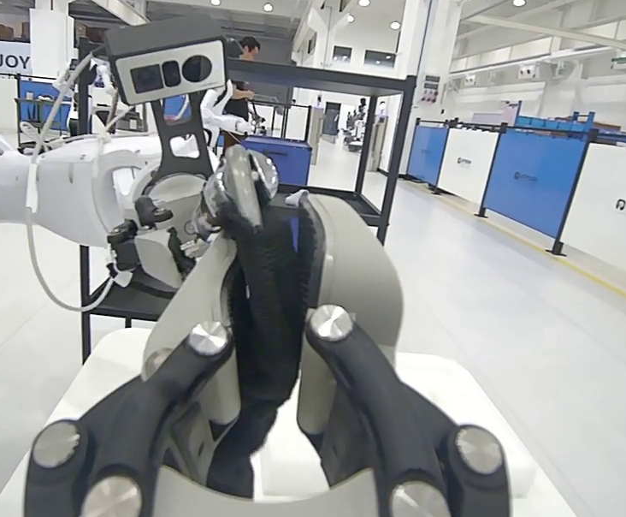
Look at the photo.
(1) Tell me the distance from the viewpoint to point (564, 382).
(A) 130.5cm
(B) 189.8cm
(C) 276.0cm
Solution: B
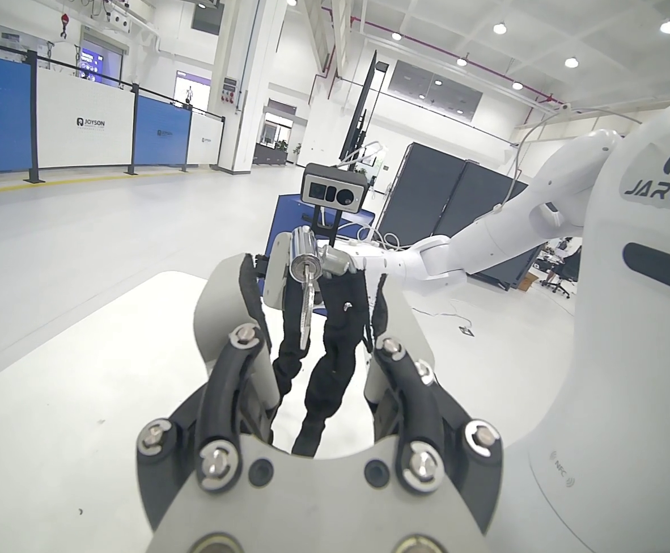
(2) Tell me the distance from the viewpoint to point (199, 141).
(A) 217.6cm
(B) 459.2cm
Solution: B
